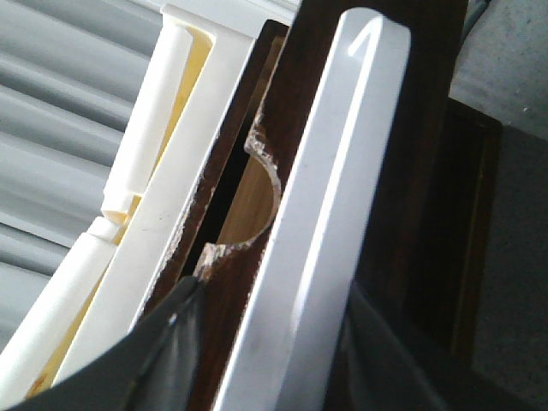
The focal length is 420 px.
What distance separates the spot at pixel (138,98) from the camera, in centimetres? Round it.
About 30 centimetres from the camera.
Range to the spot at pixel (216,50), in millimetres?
It's 309 millimetres away.
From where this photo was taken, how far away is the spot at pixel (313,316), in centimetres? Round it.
Roughly 11 centimetres.
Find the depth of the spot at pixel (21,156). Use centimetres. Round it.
It's about 76 centimetres away.
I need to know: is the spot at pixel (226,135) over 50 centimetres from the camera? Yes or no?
No.
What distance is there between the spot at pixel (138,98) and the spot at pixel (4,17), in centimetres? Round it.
My estimate is 78 centimetres.
